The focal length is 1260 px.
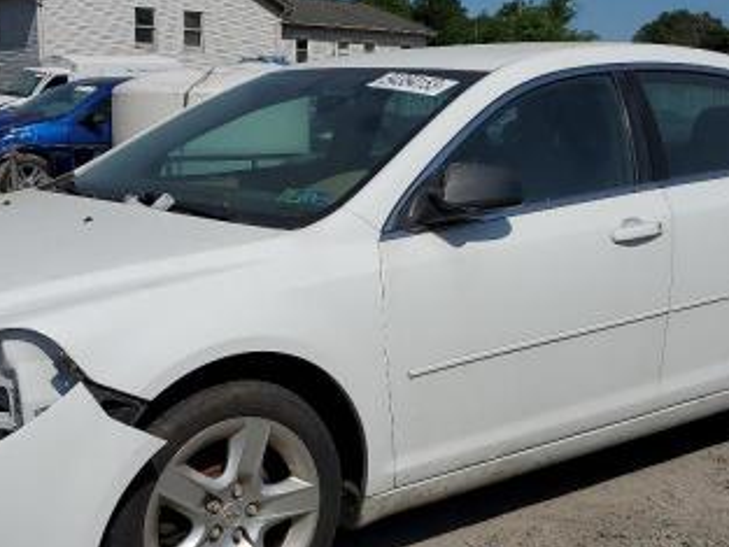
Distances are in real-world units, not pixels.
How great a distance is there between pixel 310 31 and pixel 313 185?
45.7m

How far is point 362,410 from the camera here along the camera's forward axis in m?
3.61

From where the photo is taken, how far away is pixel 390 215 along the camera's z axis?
148 inches

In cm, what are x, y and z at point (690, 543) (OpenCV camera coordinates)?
(111, 92, 423)

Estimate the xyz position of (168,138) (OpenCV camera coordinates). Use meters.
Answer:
(-0.72, -0.49, 4.68)

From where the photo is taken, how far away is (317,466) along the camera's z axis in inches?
139

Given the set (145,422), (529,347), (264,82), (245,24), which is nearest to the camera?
(145,422)

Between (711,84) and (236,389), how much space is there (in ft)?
8.32

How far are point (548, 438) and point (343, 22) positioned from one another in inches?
1836

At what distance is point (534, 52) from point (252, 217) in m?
1.32

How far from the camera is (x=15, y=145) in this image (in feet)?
46.3

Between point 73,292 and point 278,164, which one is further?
point 278,164

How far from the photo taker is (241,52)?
43127 millimetres

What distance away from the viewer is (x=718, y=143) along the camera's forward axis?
15.9ft

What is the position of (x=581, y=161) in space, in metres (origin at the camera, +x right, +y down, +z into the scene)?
(0.74, -0.38, 4.34)

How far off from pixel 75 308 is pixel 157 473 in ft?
1.55

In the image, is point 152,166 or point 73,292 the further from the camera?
point 152,166

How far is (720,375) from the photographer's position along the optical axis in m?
4.72

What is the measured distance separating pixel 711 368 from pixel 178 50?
3840 cm

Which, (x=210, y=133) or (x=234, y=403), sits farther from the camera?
(x=210, y=133)

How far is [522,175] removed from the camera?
13.7 feet

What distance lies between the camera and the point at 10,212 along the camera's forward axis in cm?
420

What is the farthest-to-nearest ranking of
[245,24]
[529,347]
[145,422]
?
[245,24] > [529,347] > [145,422]
